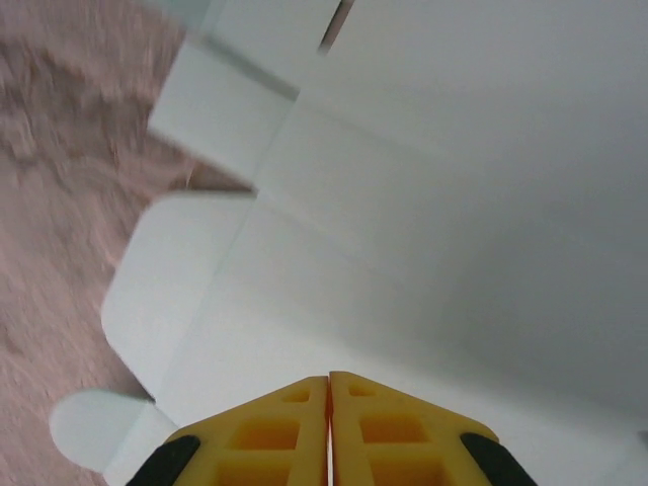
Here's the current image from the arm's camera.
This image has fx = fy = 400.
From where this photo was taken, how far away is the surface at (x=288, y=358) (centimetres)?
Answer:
14.8 cm
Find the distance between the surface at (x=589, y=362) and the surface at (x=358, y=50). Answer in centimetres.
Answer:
12.5 cm
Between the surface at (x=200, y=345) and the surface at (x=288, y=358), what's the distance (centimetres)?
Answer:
4.0 cm
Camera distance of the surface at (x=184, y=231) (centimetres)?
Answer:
16.6 cm
